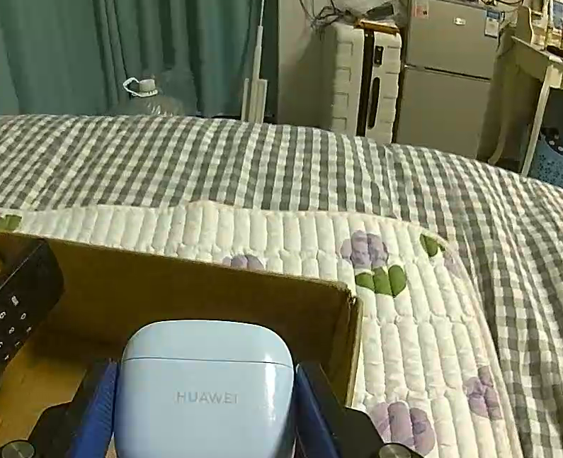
I need to know: is the light blue earbud case at (205, 403) nearer the camera than point (259, 11) is? Yes or no?
Yes.
Farther one, the remote at (1, 318) or the grey checked bedspread at (561, 261)? Answer in a sentence.
Of the pair the remote at (1, 318) and the grey checked bedspread at (561, 261), the one farther out is the grey checked bedspread.
Please tell me the depth of the small fridge at (447, 70) as seen from the camera. Measure in centimetres. Tell me briefly.
The small fridge at (447, 70) sits 164.9 cm from the camera.
